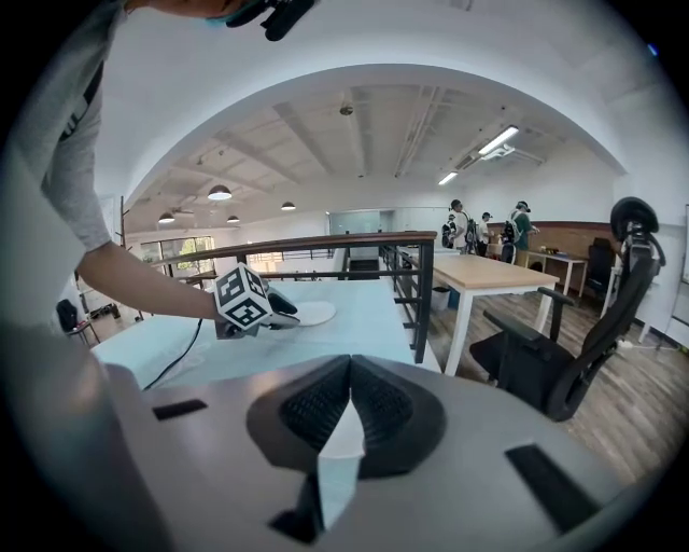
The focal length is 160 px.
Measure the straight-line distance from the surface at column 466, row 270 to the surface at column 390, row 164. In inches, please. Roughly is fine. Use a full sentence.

The 3D distance between the surface at column 466, row 270 and the surface at column 390, row 164 comes to 216 in.

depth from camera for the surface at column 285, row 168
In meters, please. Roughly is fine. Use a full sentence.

The surface at column 285, row 168 has a depth from the camera of 4.87 m.

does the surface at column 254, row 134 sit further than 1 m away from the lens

yes

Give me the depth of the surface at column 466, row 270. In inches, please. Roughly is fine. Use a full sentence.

From where the picture was taken, the surface at column 466, row 270 is about 40 in away.

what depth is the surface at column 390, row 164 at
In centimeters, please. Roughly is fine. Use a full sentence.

The surface at column 390, row 164 sits 493 cm from the camera.

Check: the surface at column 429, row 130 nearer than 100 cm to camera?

no

